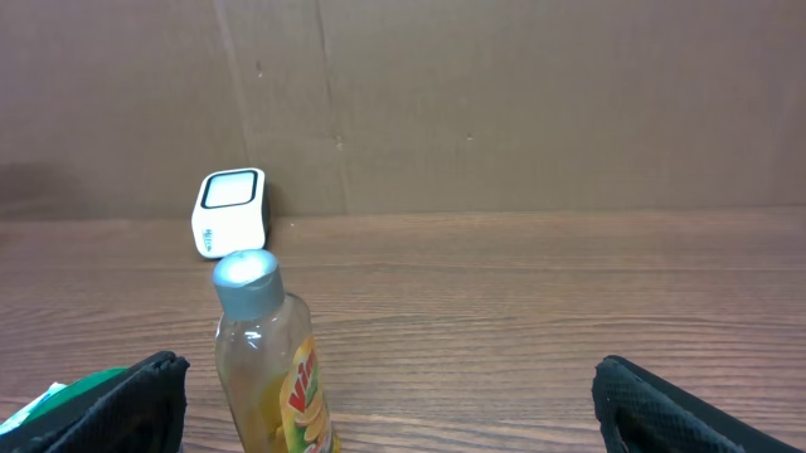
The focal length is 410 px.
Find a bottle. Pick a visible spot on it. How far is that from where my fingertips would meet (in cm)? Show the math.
Where the fingertips would meet: pixel (398, 374), depth: about 9.5 cm
Bottle: pixel (267, 364), depth: about 20.2 cm
Ahead = object depth - fingertip depth = 20.2 - 9.5 = 10.7 cm
Right of the fingertips: about -6.5 cm
Down from the fingertips: about 3.5 cm
Straight-line distance = sqrt(ahead^2 + right^2 + down^2) = sqrt(10.7^2 + (-6.5)^2 + 3.5^2) = 13.0 cm
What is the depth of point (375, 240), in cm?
56.8
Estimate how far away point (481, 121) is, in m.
0.574
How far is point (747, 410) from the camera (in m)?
0.288
